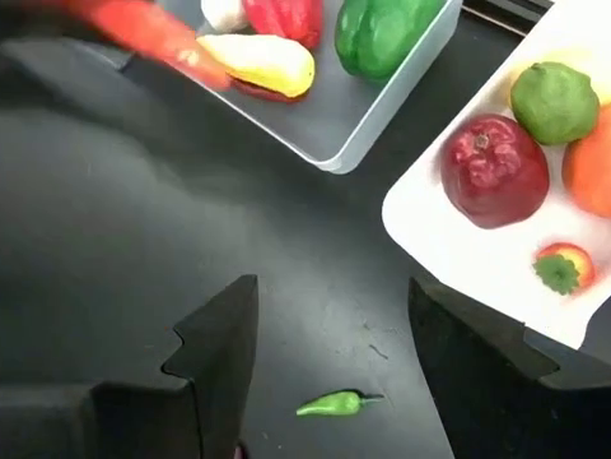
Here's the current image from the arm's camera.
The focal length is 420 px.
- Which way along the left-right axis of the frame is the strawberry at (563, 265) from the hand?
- Right
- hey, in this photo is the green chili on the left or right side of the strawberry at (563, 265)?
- Left
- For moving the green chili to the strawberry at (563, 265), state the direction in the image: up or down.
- Up
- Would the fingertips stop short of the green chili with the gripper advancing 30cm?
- No
